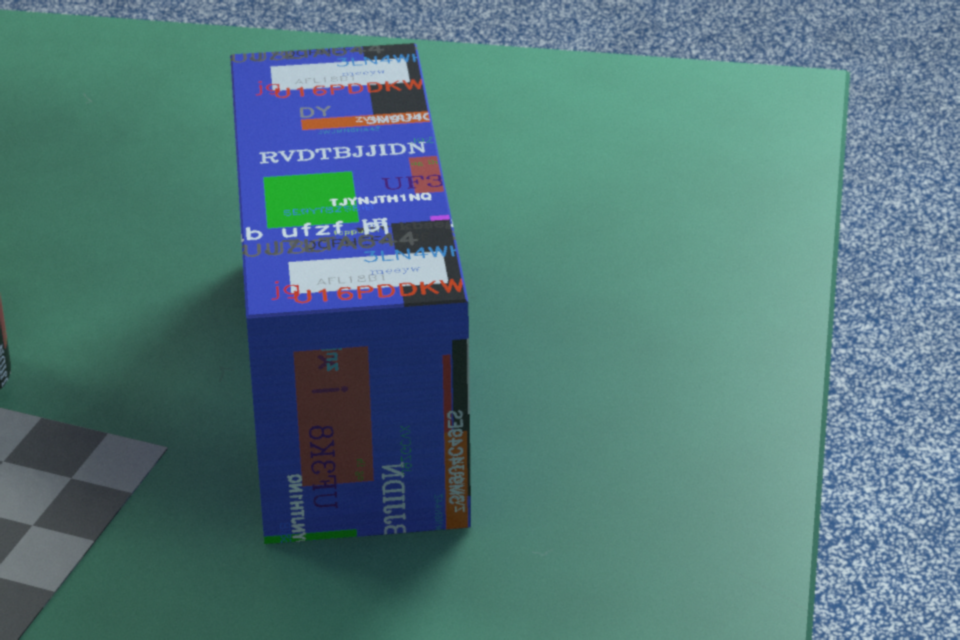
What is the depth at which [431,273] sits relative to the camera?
721 mm

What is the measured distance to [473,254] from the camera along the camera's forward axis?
89.7cm

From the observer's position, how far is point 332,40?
1.04 m

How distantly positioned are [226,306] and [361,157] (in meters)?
0.12

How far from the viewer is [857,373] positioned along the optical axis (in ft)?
6.35

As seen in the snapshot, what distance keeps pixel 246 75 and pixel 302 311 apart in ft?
0.50

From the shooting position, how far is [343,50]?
0.84 meters

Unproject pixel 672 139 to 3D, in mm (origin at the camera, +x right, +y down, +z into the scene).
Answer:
(81, -76, 968)

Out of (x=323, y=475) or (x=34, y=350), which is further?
(x=34, y=350)

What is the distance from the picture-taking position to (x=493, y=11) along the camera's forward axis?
8.121ft

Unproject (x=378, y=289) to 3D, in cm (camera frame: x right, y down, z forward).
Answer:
(-3.1, -0.9, 71.4)

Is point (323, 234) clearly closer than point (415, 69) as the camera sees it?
Yes

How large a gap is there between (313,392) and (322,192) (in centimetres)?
7.6

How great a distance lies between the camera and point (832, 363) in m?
1.95

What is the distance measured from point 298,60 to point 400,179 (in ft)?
0.30

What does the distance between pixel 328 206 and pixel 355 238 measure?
22mm

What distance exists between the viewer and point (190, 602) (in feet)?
2.41

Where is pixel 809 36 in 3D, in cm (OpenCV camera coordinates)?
(34.6, -29.8, 242.4)

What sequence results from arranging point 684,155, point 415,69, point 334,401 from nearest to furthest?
point 334,401 → point 415,69 → point 684,155

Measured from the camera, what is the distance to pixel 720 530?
760 mm

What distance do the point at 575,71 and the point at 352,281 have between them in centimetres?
32.4

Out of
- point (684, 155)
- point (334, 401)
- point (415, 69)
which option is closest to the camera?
point (334, 401)

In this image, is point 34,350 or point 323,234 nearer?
point 323,234
